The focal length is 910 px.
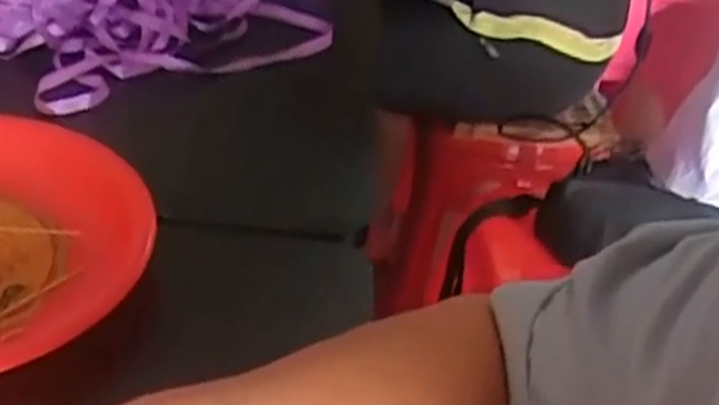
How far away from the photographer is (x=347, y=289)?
0.55 metres

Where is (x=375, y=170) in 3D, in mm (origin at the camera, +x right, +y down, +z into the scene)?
(22, -48, 1383)

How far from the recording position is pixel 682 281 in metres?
0.30

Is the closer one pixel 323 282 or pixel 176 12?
pixel 323 282

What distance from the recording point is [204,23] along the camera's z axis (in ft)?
2.40

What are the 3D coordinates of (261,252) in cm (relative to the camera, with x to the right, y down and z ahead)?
(-5.7, 2.9, 53.1)

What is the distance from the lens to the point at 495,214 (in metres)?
1.08

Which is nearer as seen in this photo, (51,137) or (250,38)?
(51,137)

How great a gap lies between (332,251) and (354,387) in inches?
8.43

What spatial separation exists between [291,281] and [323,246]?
38 mm

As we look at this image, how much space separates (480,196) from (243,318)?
951 mm

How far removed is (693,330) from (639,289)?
0.04 metres

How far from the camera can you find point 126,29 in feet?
2.25

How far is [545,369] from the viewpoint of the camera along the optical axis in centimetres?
33.2

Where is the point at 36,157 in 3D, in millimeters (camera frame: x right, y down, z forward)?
(-186, -27, 514)

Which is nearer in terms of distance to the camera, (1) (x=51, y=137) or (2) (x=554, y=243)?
(1) (x=51, y=137)

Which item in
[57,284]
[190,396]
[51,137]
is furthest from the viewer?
[51,137]

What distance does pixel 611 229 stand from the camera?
1009 millimetres

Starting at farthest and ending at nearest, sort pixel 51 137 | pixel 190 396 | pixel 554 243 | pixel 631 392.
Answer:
1. pixel 554 243
2. pixel 51 137
3. pixel 631 392
4. pixel 190 396

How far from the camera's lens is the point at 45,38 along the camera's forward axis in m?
0.65

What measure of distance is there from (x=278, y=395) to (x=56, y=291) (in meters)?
0.20

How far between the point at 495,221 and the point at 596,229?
0.12m

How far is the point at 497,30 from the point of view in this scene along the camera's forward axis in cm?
125.1
